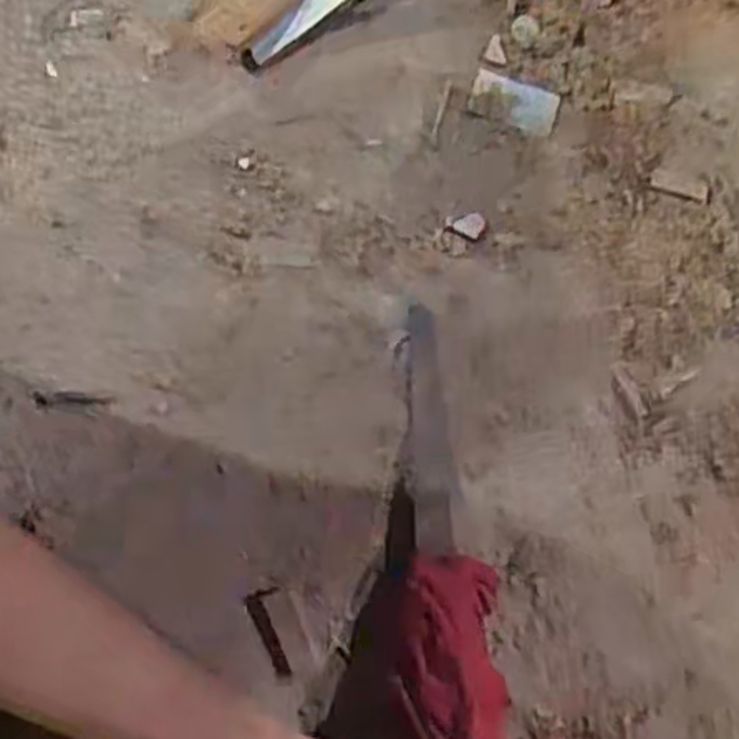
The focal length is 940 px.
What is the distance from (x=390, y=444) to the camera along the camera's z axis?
0.554m

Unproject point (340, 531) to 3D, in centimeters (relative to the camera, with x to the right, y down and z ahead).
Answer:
(-1.7, 9.3, 54.7)

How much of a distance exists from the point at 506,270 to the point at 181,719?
1.069 feet

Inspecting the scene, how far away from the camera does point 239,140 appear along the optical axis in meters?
0.603

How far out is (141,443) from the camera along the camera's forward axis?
559 mm

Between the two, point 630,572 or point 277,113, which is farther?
point 277,113

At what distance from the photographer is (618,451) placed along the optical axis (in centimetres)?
55.6

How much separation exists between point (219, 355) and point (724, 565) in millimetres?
316

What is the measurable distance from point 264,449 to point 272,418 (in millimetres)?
19

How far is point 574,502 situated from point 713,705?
0.130 m

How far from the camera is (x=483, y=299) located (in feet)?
1.894

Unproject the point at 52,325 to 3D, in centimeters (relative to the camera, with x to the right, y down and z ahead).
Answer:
(-19.5, -2.7, 57.4)

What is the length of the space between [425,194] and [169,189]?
0.162 meters

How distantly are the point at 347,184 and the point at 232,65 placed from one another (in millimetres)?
111

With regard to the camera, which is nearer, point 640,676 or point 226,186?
point 640,676

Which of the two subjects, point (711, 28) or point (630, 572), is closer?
point (630, 572)

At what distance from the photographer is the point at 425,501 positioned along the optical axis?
0.548 meters

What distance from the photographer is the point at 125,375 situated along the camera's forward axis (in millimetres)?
565

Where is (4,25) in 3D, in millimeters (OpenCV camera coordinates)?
(-253, -238, 646)

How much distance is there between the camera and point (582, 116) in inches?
23.91

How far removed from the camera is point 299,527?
0.548 m
